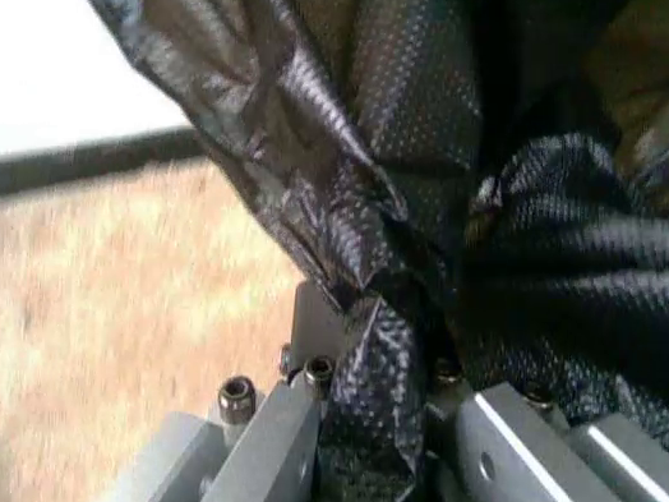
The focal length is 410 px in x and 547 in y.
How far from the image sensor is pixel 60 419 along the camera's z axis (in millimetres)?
427

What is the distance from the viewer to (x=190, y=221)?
1.718 ft

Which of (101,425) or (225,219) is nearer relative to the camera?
(101,425)

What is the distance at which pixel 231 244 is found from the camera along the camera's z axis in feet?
1.679

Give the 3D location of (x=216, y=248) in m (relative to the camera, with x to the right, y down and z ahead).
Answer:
(-0.147, -0.003, 0.509)

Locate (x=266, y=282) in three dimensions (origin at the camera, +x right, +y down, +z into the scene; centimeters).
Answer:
(-8.2, 2.8, 49.3)

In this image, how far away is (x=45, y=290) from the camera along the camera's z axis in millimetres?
486

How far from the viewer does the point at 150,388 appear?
0.441 meters

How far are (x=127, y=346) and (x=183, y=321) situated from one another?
6.5 cm

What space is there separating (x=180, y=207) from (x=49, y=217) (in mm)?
173

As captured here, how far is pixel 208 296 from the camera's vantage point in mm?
485

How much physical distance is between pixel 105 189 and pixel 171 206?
95mm

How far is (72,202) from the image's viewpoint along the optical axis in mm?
533

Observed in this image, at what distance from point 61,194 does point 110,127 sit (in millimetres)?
112

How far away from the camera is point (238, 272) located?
1.632 feet

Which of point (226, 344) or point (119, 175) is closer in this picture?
point (226, 344)

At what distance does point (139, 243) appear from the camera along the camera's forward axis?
51.1 centimetres

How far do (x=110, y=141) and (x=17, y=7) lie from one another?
14.5cm

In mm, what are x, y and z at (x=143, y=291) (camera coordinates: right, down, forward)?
(-229, 36, 486)

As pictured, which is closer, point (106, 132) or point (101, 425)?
point (101, 425)

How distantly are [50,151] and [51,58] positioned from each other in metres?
0.115
